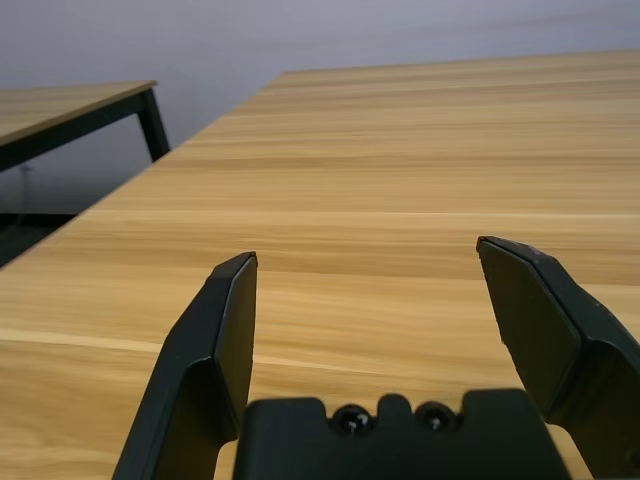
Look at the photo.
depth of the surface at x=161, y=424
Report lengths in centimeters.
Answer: Estimated at 6.4 centimeters.
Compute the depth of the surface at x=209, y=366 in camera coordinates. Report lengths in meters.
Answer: 0.076 meters or so.
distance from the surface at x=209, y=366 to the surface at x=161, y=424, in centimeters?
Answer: approx 1.4 centimeters
